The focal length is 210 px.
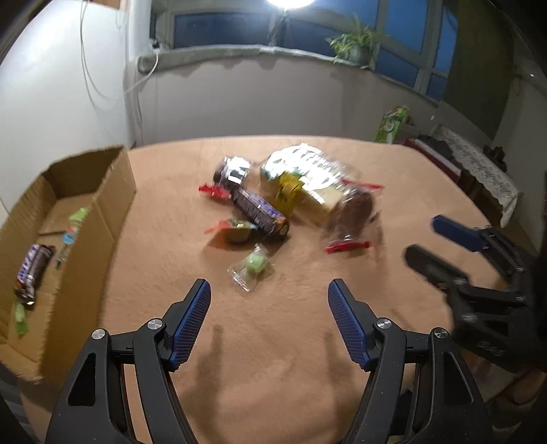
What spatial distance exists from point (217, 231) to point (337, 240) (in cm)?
11.8

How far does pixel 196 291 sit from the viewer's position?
100 mm

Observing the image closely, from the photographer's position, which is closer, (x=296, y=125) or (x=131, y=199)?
(x=131, y=199)

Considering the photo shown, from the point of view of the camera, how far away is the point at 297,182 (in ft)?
0.655

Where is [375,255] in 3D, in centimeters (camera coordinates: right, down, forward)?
(10.8, 2.9, 19.5)

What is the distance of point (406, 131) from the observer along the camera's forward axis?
79.4cm

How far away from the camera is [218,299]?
5.87 inches

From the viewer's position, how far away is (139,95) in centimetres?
51.6

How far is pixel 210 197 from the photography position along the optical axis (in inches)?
9.11

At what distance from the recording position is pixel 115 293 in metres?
0.135

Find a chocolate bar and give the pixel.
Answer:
(32, 270)

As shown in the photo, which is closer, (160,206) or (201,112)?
(160,206)

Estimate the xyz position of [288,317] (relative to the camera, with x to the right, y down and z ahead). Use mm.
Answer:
(13, 66, 145)

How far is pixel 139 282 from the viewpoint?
0.147 metres

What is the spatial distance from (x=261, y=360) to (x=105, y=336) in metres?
0.098

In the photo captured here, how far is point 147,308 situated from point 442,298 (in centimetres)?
28.0

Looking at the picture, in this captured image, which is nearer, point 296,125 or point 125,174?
point 125,174

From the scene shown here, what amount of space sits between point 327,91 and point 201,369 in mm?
912

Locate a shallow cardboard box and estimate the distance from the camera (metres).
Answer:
[112,205], 0.163 metres
